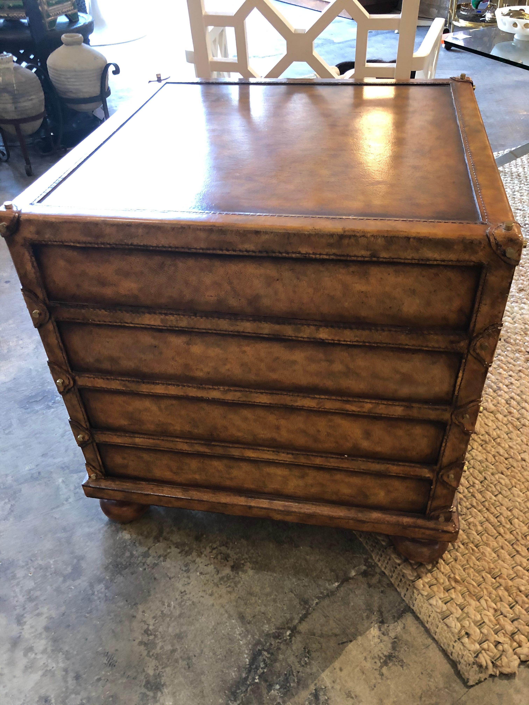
Operator: Roughly how long would you say the stitched leather seam @ x=289, y=216 is? Roughly is fine. Tell me briefly.
Robot: The actual length of the stitched leather seam @ x=289, y=216 is close to 0.6m.
Operator: I'm wondering whether the stone vase @ x=77, y=71 is less wide than 0.4m. Write 1 for yes and 0 for no.
Robot: 1
Operator: How far into the scene is the metal stand @ x=101, y=92, counting from the camera? Roughly is fine. Tell me briefly.
Robot: The estimated depth of the metal stand @ x=101, y=92 from the camera is 3.0m.
Operator: Say how far the metal stand @ x=101, y=92 is from the stitched leather seam @ x=289, y=216. Roughly is fine. Tell me briefly.
Robot: The real-world distance between the metal stand @ x=101, y=92 and the stitched leather seam @ x=289, y=216 is approximately 2.1m.
Operator: how long is the thing, the stone vase @ x=77, y=71
Roughly is fine. Tell me briefly.
Robot: The length of the stone vase @ x=77, y=71 is about 0.3m.
